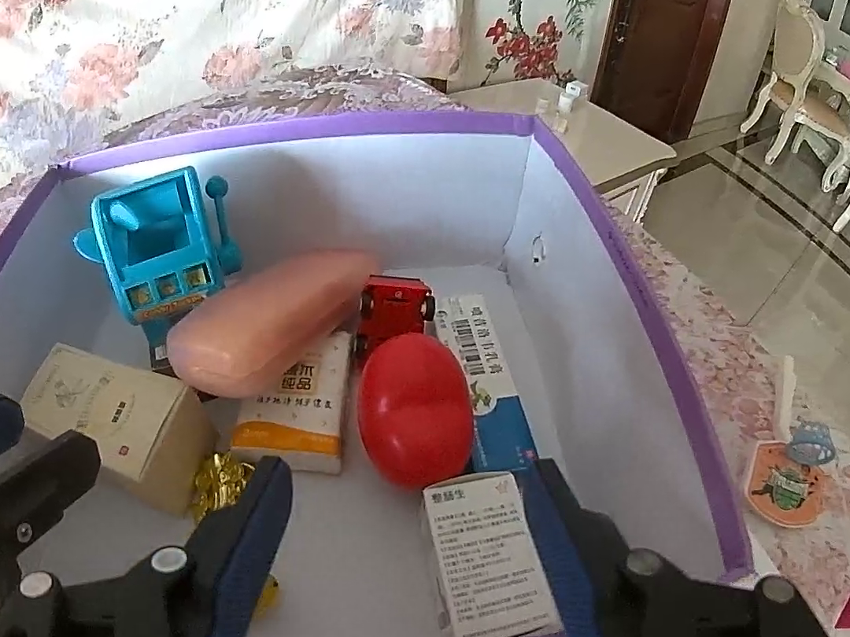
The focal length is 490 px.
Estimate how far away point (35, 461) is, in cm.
9.4
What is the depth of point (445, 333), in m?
0.254
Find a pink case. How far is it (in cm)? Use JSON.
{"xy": [267, 322], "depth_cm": 19.7}
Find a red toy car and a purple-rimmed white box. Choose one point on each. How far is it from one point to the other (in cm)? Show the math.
Red toy car: pixel (397, 307), depth ≈ 24.2 cm
Purple-rimmed white box: pixel (637, 280), depth ≈ 16.5 cm
Gap in the image plane ≈ 9.1 cm
Depth gap = 24.2 - 16.5 = 7.7 cm
Distance = sqrt(gap in the image plane^2 + depth gap^2) = sqrt(9.1^2 + 7.7^2) = 11.9 cm
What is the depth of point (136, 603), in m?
0.062
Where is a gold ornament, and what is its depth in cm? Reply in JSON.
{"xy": [219, 480], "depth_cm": 20.7}
